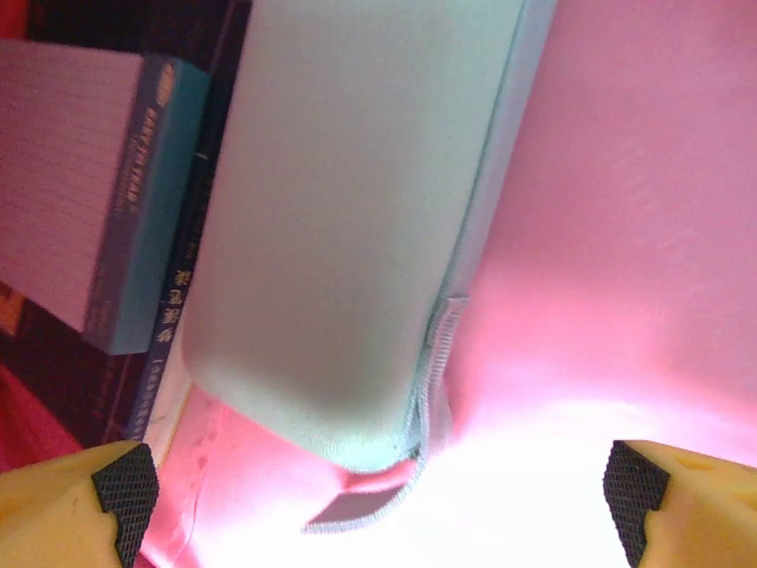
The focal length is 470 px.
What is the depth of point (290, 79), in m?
0.121
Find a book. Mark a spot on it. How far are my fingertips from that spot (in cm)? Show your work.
Where the fingertips would meet: pixel (381, 464), depth ≈ 9.3 cm
Book: pixel (101, 124), depth ≈ 15.4 cm
Ahead = object depth - fingertip depth = 15.4 - 9.3 = 6.1 cm
Right of the fingertips ≈ -9.4 cm
Down from the fingertips ≈ -9.0 cm
Distance = sqrt(ahead^2 + right^2 + down^2) = sqrt(6.1^2 + (-9.4)^2 + (-9.0)^2) = 14.4 cm
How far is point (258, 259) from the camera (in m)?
0.125
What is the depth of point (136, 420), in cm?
16.6
